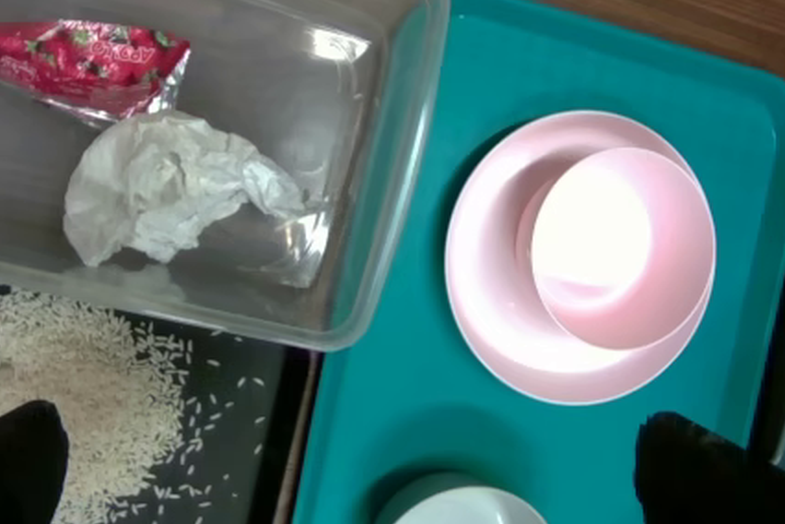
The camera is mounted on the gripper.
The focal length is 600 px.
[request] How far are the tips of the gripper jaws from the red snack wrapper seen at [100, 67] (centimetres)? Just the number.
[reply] 29
